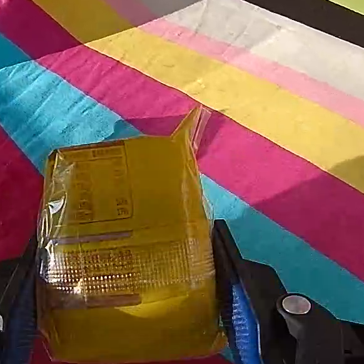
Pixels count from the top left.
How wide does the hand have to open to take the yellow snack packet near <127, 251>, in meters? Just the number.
0.048
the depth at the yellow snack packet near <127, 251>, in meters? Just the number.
0.097
